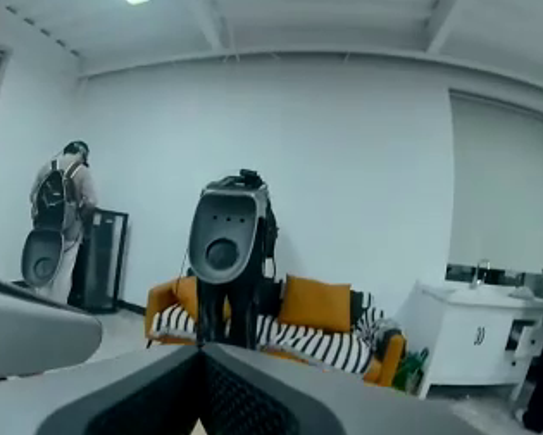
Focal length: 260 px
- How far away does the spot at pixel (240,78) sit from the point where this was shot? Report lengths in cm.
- around 236 cm
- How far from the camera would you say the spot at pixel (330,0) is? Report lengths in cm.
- around 177 cm
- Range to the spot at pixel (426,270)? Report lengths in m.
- around 2.07 m
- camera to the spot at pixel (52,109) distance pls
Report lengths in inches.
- around 87 in
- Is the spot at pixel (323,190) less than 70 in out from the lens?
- no
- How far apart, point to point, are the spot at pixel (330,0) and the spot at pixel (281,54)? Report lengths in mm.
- around 695 mm
